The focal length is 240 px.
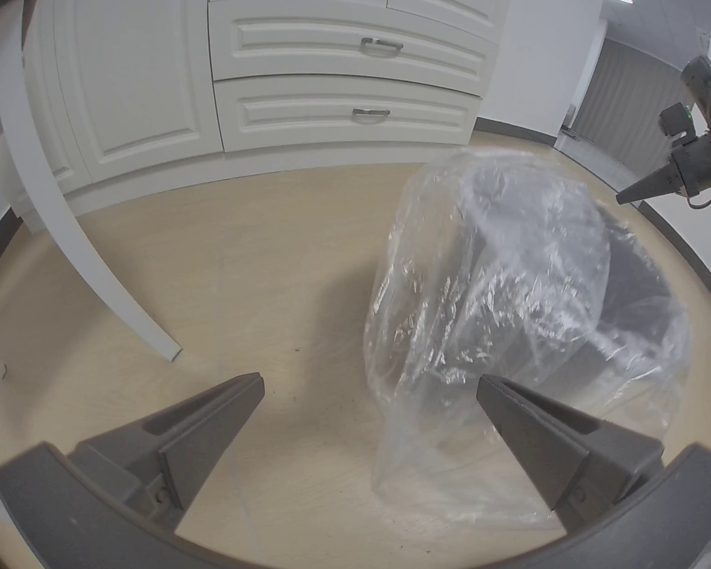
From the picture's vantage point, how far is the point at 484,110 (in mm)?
1117

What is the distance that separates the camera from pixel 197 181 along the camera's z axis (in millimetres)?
555

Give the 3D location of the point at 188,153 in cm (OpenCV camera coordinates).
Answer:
(-43.6, -32.4, 48.0)

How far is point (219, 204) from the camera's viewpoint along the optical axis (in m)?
0.512

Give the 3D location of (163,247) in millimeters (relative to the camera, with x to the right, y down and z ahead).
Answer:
(-399, -68, 410)

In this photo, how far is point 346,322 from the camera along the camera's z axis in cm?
35.0

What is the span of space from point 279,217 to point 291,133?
0.822ft

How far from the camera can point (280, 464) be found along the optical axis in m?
0.227

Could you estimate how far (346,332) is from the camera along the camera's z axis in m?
0.340

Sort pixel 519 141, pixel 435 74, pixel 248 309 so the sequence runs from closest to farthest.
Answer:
pixel 248 309
pixel 435 74
pixel 519 141

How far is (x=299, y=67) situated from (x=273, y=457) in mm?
715

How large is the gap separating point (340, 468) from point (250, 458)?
0.101 metres

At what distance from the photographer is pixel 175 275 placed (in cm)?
37.1

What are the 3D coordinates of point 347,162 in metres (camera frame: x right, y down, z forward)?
(-0.026, -0.373, 0.671)

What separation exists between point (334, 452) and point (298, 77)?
708mm

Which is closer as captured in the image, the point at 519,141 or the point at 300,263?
the point at 300,263

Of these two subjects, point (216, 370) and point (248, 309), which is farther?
point (248, 309)

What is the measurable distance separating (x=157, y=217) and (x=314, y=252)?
0.424 metres

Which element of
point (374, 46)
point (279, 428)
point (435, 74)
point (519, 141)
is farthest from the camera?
point (519, 141)

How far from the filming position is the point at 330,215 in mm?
510

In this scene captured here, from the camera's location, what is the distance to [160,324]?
311mm

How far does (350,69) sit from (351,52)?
0.042 metres

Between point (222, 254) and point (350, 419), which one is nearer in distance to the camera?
point (350, 419)
